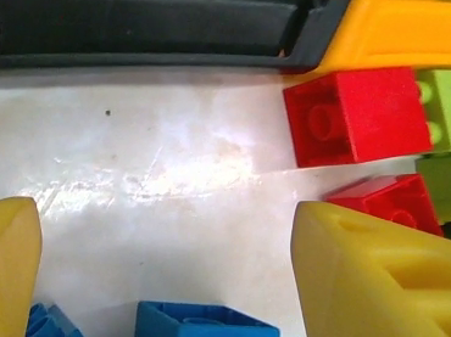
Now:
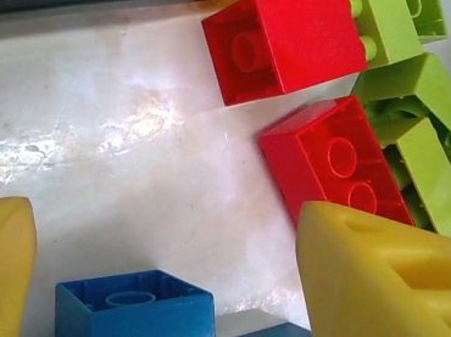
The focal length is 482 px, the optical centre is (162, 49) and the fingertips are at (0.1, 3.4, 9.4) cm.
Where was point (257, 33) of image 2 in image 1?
[334, 106]
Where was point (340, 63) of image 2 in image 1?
[407, 142]
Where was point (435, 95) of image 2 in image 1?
out of view
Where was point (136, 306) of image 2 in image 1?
[211, 326]
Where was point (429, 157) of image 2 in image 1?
out of view
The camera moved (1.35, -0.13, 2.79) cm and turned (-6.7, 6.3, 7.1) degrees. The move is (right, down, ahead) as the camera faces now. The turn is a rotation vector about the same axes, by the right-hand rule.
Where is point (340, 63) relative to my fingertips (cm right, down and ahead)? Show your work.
Same point in image 1: (407, 142)
Lens distortion: small
With the camera's turn undone = (407, 142) rotated by (6.7, -6.3, -7.1) degrees = (347, 56)
Shift in x = 347 - 340 = 7 px, too small to triangulate
Estimated depth ~ 15.3 cm
Right of the camera = (x - centre x) * depth / focal length = (340 - 162) * 15.3 / 482 = 5.7 cm
Down from the camera = (y - centre y) * depth / focal length = (63 - 49) * 15.3 / 482 = 0.4 cm
From the fingertips = (right, down, depth) - fingertips = (5.7, 0.4, 15.3) - (0.1, 3.4, 9.4) = (5.6, -3.0, 5.9) cm
Between the fingers? no
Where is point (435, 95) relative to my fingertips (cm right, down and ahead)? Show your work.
Same point in image 1: out of view, so can't triangulate
Estimated depth ~ 16.9 cm
Right of the camera ~ 9.7 cm
Down from the camera ~ 1.7 cm
From the fingertips = (right, down, depth) - fingertips = (9.7, 1.7, 16.9) - (0.1, 3.4, 9.4) = (9.6, -1.7, 7.5) cm
Between the fingers? no
